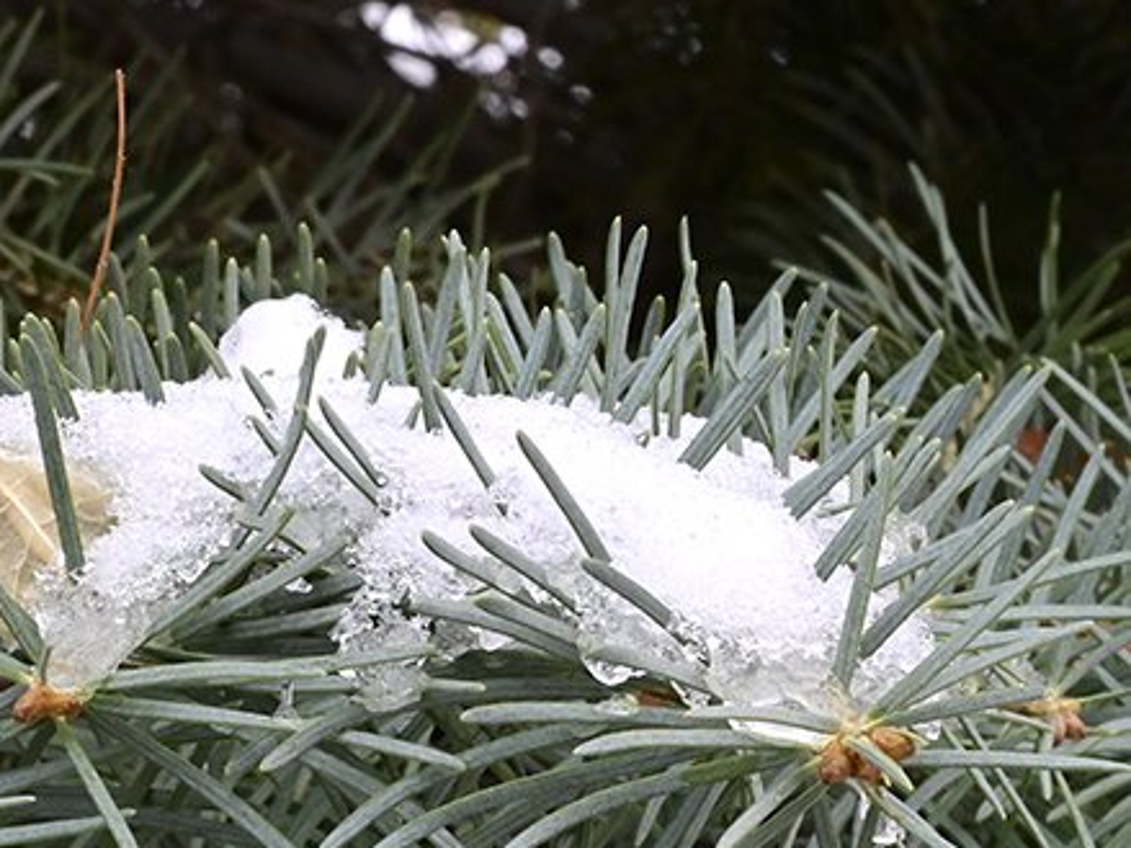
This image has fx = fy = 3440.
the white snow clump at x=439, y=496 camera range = 49 cm
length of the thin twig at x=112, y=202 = 4 cm
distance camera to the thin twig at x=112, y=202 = 57 cm
